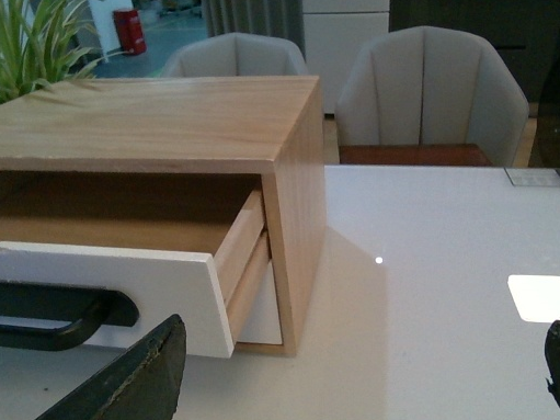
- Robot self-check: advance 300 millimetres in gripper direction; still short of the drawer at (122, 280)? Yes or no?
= No
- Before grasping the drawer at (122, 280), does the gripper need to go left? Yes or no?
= Yes
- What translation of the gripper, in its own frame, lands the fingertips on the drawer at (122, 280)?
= 131 millimetres left, 83 millimetres down, 134 millimetres forward
